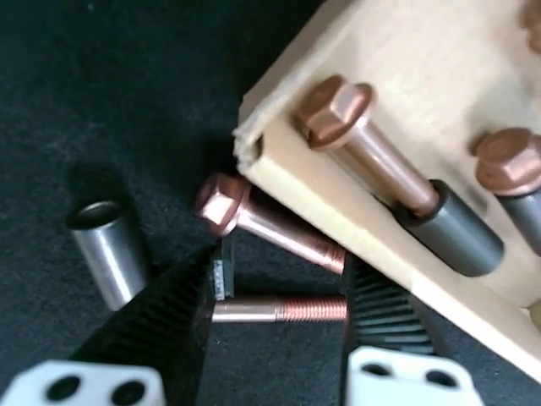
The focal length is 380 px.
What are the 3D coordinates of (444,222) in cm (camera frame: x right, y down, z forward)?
(5.1, 0.6, 11.3)

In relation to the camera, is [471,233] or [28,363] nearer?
[471,233]

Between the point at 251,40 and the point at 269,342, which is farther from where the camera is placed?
the point at 269,342

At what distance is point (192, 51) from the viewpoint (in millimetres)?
116

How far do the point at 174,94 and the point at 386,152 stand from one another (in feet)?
0.222

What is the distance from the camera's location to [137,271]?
14.1 cm

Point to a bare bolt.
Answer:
(279,309)

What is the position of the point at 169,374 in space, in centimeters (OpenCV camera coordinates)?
(-2.2, 3.6, 8.1)

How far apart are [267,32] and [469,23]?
0.198 ft

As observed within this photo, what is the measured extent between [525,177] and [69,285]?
0.546 feet

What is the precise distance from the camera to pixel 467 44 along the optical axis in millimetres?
117

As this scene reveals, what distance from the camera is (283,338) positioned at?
18.0cm

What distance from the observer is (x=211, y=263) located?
0.385 ft

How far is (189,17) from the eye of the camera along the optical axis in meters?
0.111

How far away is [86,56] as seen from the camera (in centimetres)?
11.5

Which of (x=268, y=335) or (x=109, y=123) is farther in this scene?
(x=268, y=335)

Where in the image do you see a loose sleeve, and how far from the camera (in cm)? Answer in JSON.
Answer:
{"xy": [105, 250], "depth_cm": 13.3}

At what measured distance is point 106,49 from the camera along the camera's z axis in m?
0.115

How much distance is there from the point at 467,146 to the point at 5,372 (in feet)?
0.707
